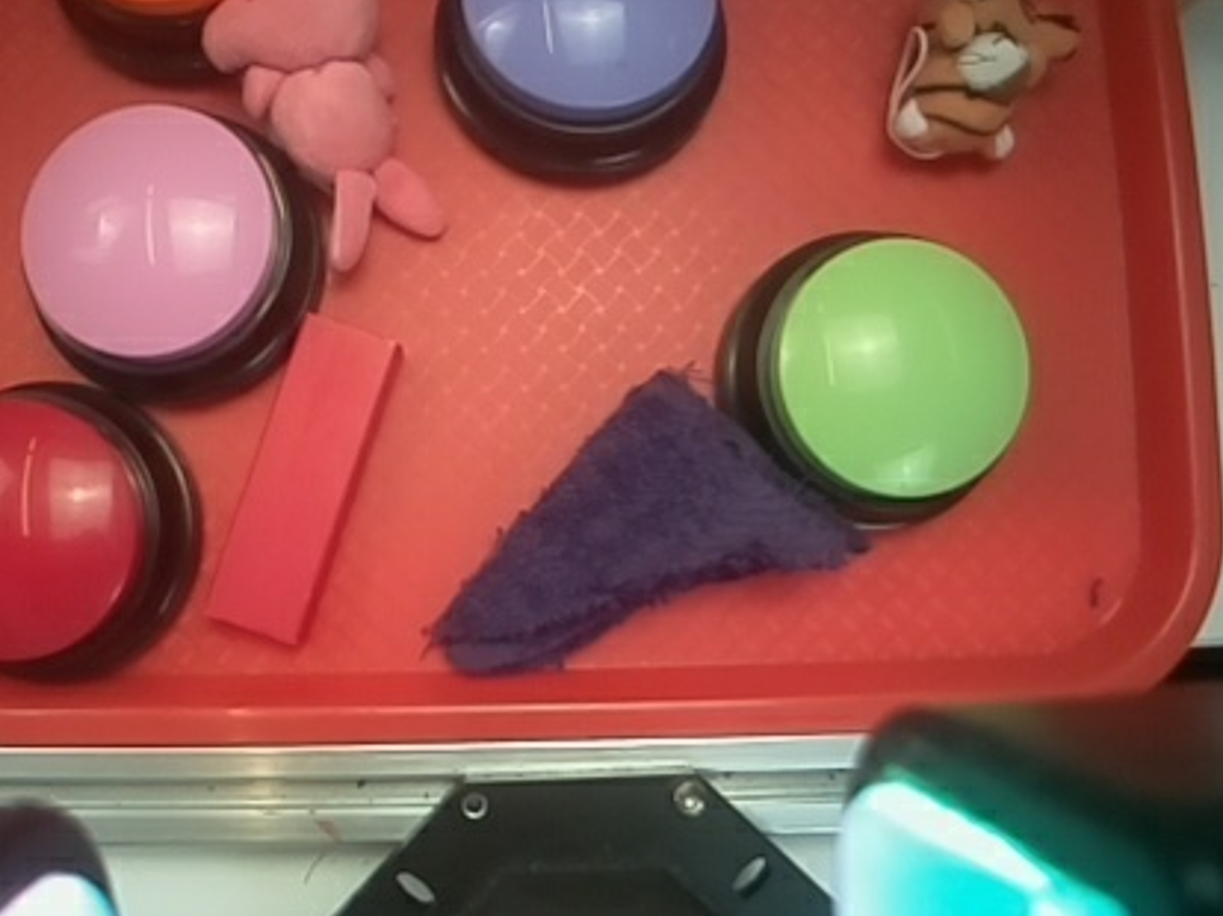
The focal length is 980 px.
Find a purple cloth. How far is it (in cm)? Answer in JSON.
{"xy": [621, 521], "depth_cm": 27.9}
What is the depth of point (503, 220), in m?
0.291
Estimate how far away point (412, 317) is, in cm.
28.9
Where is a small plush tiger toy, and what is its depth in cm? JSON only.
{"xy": [976, 51], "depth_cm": 26.7}
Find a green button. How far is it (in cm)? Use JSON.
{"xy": [896, 364], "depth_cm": 25.5}
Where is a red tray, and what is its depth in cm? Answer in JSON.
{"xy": [621, 684], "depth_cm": 28.1}
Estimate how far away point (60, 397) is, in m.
0.262
